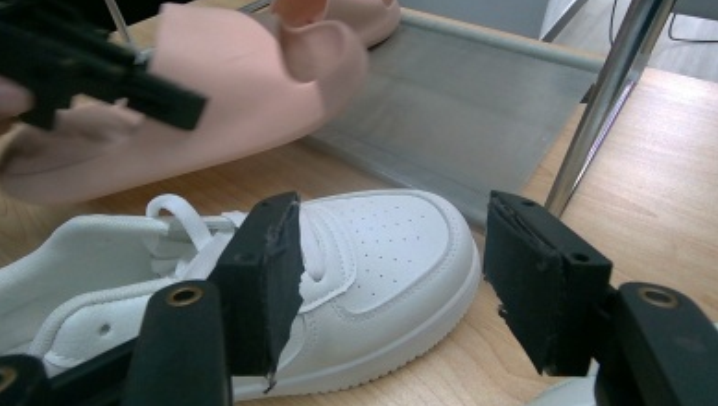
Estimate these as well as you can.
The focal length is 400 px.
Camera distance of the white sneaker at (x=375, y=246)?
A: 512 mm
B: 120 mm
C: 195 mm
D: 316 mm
C
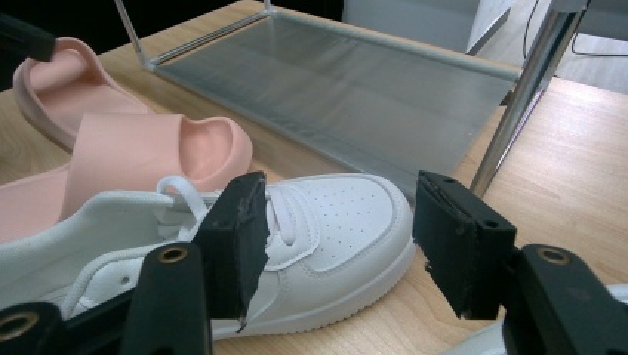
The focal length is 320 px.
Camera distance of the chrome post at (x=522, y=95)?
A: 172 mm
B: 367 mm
A
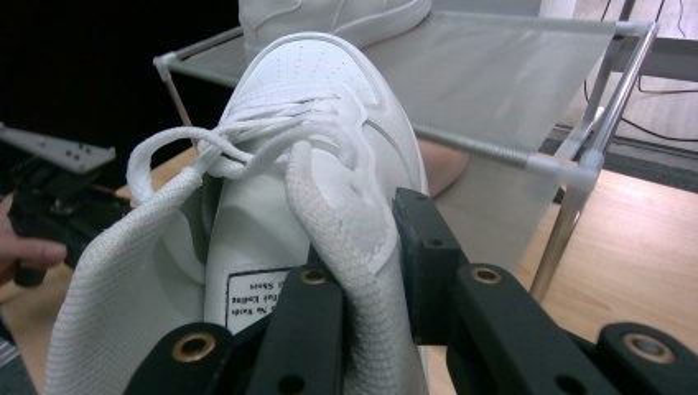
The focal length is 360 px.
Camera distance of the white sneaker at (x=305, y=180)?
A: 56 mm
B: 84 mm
B
